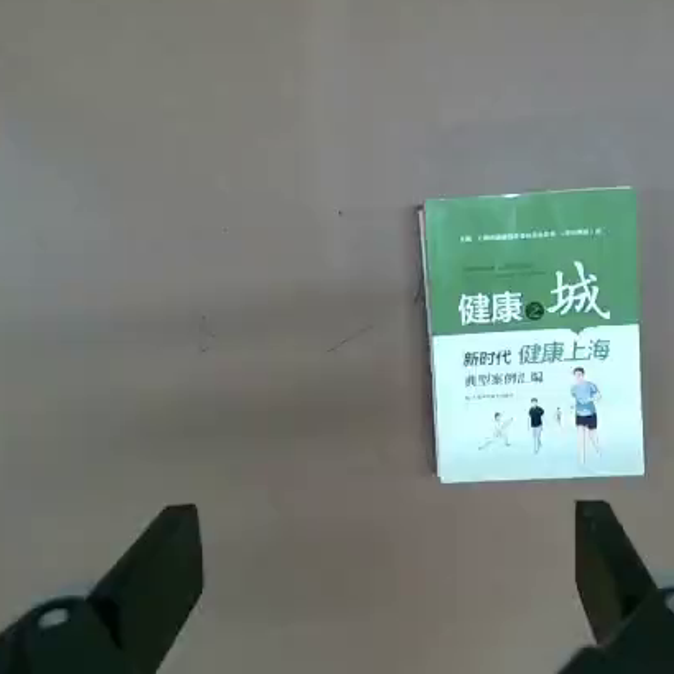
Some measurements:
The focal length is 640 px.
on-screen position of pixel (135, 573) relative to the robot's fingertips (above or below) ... below
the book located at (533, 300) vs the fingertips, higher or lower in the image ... higher
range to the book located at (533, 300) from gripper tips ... 385mm
